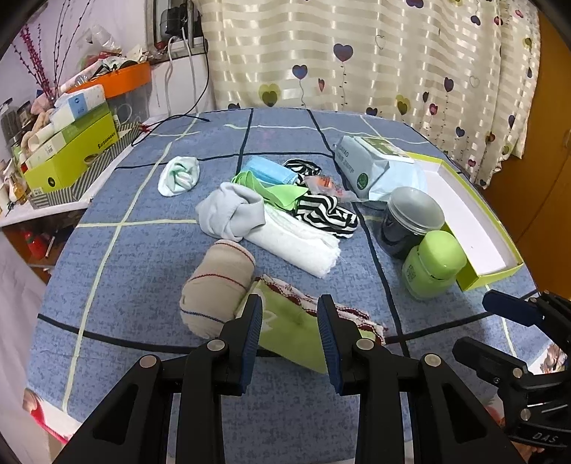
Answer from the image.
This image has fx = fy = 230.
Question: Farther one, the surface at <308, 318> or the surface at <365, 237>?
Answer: The surface at <365, 237>.

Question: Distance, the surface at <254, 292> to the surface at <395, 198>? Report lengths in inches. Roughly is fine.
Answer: 7 inches.

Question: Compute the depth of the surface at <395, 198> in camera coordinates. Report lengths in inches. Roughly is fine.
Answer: 9 inches.

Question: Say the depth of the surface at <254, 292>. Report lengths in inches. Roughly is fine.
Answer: 7 inches.

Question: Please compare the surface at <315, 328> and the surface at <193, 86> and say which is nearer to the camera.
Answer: The surface at <315, 328>.

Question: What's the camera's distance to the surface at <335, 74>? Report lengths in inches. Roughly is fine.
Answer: 24 inches.

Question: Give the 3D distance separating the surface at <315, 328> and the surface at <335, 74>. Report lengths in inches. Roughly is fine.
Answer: 30 inches.

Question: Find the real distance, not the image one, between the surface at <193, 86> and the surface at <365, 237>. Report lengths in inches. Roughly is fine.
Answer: 29 inches.

